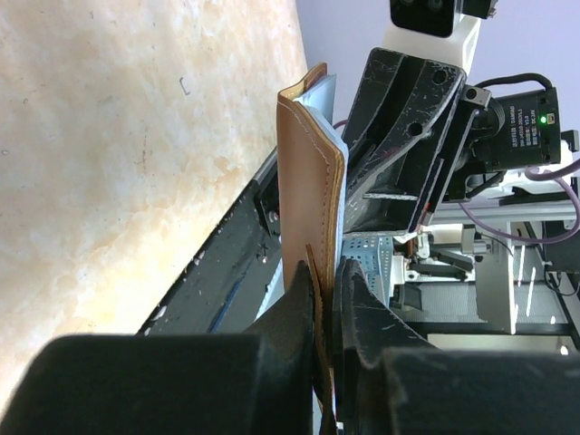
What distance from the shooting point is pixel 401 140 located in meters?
0.21

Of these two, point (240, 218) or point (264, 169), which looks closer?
point (240, 218)

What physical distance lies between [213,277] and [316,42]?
53.4 cm

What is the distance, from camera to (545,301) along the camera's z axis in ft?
14.52

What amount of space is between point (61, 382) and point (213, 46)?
0.40m

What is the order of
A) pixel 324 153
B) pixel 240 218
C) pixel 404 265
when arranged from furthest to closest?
pixel 404 265, pixel 240 218, pixel 324 153

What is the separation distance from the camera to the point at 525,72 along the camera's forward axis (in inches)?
25.33

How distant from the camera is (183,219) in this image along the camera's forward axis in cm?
32.7

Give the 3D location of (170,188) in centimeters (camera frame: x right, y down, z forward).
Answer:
(-9.1, -2.3, 31.3)

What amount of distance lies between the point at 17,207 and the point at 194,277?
0.16 m

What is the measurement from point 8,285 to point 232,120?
26.9 centimetres

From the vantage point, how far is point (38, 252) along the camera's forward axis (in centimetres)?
20.9

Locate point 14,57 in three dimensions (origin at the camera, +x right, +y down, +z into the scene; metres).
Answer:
(-0.131, -0.077, 0.201)

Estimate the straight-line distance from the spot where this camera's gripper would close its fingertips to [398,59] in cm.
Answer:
14.3

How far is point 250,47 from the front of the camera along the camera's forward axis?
1.536 feet

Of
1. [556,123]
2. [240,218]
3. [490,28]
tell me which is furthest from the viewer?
[490,28]

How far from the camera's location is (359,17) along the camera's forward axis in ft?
2.22

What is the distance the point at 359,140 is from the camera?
21.5cm

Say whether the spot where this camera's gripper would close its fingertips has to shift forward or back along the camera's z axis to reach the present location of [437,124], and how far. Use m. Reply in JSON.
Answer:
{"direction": "forward", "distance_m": 0.072}

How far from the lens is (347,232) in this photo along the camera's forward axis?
0.21m

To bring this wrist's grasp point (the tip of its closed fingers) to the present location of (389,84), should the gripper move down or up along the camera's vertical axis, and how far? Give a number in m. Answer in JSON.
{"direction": "up", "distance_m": 0.096}

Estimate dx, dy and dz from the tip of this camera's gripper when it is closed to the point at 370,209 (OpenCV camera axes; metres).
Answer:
(0.030, -0.024, 0.075)

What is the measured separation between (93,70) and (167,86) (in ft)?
0.24

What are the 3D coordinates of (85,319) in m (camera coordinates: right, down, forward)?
(-0.115, 0.058, 0.233)

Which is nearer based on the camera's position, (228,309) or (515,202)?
(228,309)

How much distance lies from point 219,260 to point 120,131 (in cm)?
15.3

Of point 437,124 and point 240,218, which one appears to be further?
point 240,218
